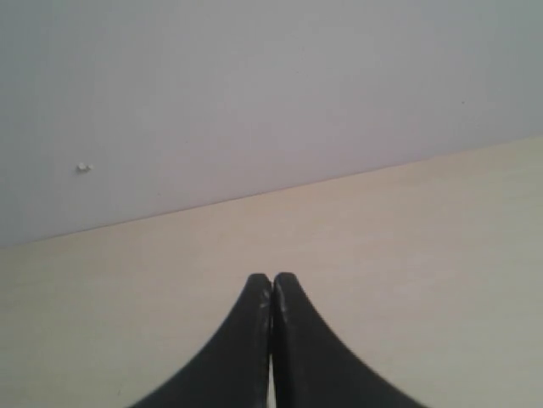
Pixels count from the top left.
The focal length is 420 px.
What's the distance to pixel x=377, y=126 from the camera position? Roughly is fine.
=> 0.56 meters.
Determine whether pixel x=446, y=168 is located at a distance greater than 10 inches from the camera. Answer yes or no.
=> Yes.
